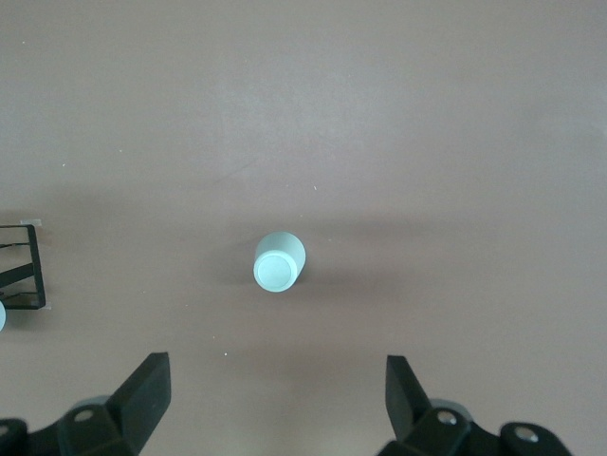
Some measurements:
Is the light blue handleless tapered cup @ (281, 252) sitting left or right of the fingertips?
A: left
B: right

A: left

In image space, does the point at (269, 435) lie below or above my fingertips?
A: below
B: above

A: below

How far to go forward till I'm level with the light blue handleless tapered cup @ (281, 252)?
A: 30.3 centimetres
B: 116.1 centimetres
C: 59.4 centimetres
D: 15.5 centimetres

A: 30.3 centimetres

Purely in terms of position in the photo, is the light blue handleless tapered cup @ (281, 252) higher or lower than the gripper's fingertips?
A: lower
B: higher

B: higher

